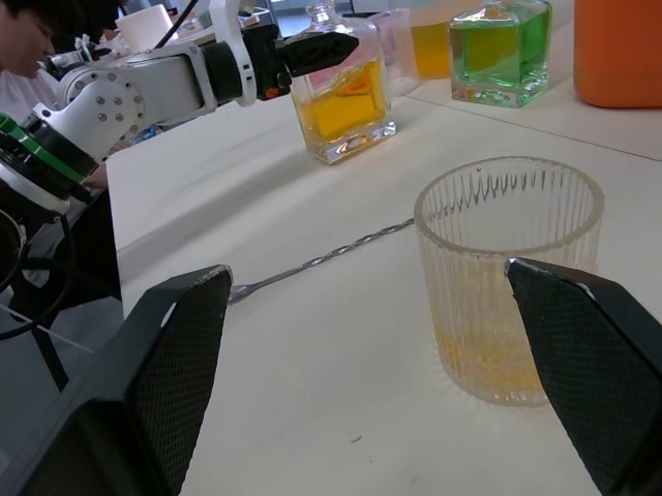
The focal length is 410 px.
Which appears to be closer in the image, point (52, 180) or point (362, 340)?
point (362, 340)

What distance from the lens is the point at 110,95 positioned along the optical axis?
0.303 m

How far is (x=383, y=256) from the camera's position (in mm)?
291

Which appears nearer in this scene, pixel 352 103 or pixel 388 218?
pixel 388 218

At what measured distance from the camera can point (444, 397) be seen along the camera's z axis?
0.198 m

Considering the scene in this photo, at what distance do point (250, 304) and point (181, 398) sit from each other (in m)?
0.219

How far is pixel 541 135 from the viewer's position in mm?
366

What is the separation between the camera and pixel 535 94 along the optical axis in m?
0.428

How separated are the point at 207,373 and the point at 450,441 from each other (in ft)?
0.456

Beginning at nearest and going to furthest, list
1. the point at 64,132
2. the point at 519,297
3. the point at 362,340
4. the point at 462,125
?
1. the point at 519,297
2. the point at 362,340
3. the point at 64,132
4. the point at 462,125

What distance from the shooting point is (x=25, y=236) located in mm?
303

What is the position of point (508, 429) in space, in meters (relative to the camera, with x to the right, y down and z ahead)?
(0.079, 0.082, 0.177)

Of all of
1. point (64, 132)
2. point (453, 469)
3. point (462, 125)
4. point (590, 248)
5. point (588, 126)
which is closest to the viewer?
point (590, 248)

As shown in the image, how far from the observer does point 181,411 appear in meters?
0.071

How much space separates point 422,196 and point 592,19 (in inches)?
11.44

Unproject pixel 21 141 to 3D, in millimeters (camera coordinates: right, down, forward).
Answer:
(-224, -74, 290)

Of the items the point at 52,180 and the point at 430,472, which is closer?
the point at 430,472

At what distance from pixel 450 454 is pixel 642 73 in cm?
34.6

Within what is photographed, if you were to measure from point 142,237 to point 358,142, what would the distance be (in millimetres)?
245

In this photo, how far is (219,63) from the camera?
335 mm

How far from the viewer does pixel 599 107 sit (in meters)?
0.376

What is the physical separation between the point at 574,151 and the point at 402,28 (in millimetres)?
275

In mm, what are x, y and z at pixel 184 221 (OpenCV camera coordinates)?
(-150, -23, 415)
